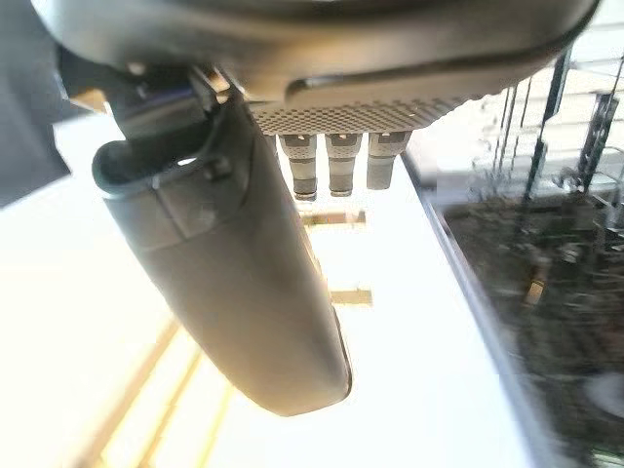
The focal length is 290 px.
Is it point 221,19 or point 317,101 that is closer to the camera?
point 221,19

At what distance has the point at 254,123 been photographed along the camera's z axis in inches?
2.29

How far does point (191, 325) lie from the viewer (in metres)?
0.071

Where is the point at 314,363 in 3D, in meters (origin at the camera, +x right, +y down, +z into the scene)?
(0.001, 0.033, 0.081)

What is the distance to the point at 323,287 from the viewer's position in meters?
0.082

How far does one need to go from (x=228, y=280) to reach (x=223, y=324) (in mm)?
13

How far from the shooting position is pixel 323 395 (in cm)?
8.9

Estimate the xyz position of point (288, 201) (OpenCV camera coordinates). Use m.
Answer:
(-0.005, -0.010, 0.069)

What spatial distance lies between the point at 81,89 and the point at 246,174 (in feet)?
0.106

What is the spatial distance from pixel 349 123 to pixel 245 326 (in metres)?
0.060

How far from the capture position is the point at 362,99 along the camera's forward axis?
0.212 feet

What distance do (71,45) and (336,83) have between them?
0.145ft

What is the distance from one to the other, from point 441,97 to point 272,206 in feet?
0.142

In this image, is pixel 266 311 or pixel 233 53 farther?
pixel 266 311

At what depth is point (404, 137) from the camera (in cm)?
11.6

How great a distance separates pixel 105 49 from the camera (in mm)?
47

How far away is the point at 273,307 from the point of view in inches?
2.72

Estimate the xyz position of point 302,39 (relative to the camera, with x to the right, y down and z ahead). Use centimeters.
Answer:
(-0.1, -3.2, 4.7)

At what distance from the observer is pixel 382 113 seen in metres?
0.072

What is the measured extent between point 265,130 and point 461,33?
0.163ft
